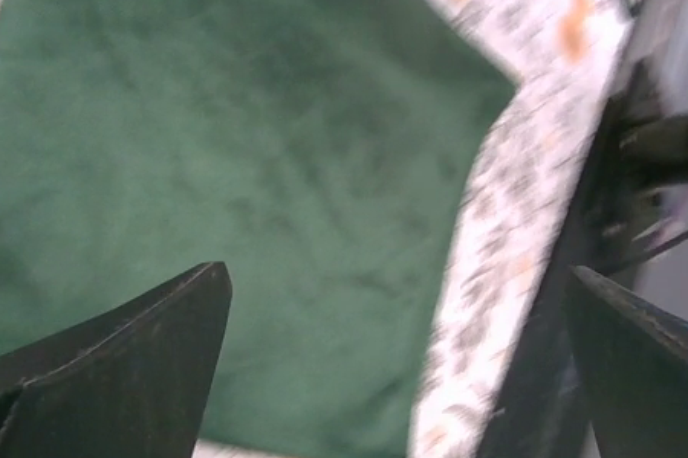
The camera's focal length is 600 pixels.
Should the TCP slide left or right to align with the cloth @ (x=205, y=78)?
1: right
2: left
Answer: 2
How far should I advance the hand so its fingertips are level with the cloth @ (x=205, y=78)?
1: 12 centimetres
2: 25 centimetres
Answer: 1
